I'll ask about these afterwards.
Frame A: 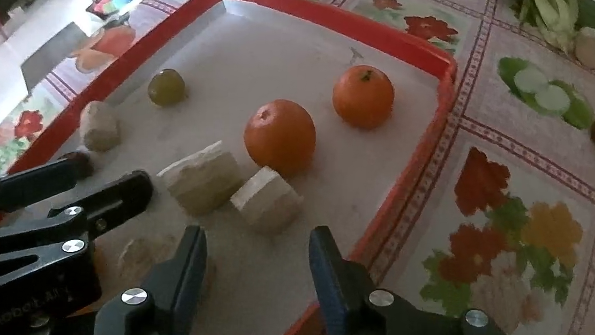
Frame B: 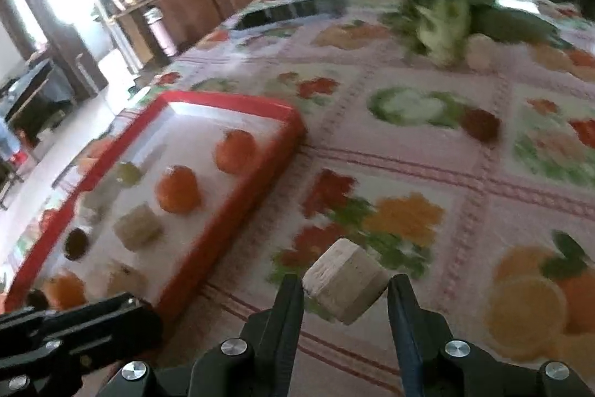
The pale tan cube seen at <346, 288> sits 108 mm from the camera.
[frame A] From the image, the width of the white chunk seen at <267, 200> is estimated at 28 mm.
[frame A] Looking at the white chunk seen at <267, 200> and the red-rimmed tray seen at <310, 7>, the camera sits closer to the white chunk.
